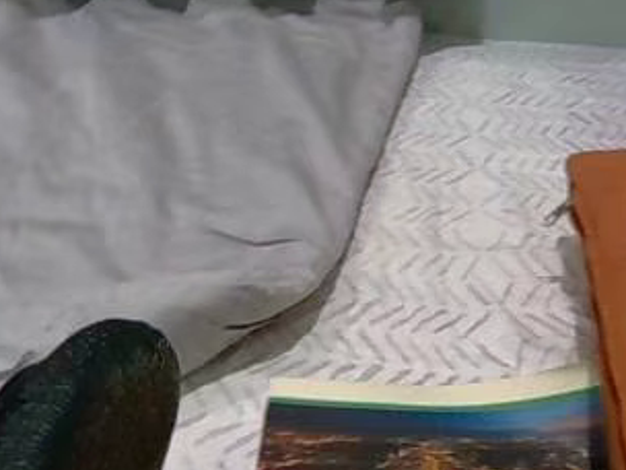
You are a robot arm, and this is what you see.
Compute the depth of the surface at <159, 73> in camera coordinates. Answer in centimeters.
roughly 85.2 cm

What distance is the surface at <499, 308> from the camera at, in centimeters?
roughly 55.2 cm

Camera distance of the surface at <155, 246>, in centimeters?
roughly 60.0 cm

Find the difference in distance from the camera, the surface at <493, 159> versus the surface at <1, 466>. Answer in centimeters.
roughly 67.3 cm

